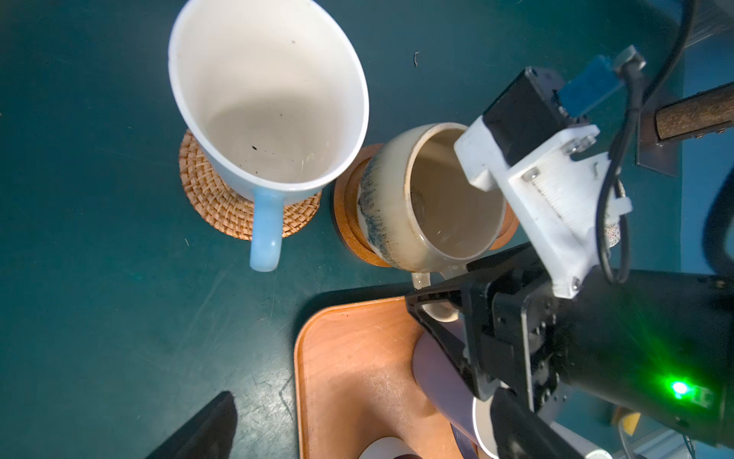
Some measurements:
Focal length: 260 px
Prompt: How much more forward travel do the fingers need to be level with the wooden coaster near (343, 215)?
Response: 14.5 cm

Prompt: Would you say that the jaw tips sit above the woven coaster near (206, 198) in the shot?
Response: no

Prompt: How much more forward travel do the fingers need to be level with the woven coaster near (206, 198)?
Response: 11.9 cm

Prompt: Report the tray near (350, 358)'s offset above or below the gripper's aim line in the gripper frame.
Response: 11.0 cm down

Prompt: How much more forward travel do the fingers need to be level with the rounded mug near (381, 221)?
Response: 8.8 cm

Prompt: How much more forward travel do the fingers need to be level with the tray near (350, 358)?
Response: 10.2 cm

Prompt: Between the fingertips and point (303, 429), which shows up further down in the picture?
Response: point (303, 429)

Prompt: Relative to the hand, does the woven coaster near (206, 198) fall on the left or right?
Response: left

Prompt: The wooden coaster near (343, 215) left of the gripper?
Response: yes

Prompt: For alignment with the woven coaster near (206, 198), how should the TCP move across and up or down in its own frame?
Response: 11.6 cm to the left, then 2.7 cm up

